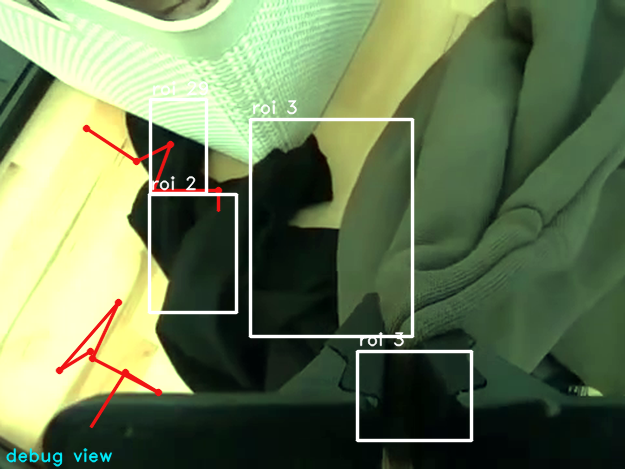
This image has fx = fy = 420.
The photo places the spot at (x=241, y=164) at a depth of 0.39 m.
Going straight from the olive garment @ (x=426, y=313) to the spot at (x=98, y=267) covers 0.37 m.
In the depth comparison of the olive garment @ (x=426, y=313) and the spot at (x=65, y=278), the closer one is the olive garment @ (x=426, y=313).
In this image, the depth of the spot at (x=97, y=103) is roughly 0.42 m.
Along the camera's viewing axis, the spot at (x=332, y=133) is 0.39 m out.
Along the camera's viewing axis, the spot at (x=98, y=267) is 0.38 m out.
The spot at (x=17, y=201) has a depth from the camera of 0.40 m.
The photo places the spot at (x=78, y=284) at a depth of 0.38 m.
